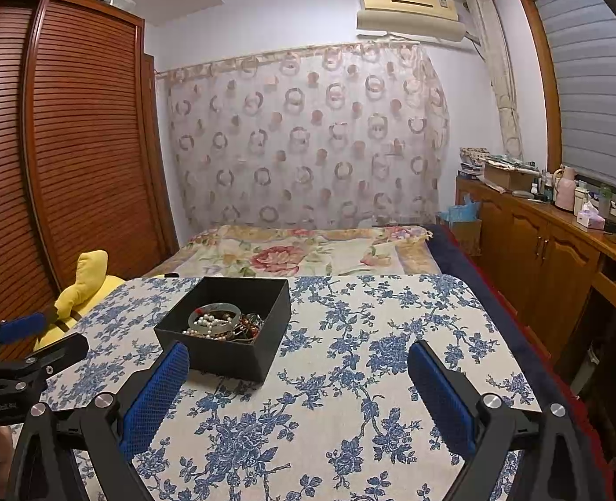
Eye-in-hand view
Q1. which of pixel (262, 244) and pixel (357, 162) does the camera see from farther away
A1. pixel (357, 162)

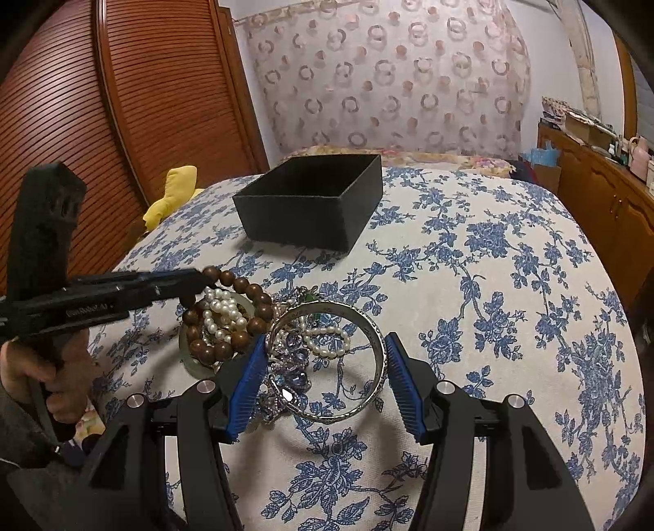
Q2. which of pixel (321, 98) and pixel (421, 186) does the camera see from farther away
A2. pixel (321, 98)

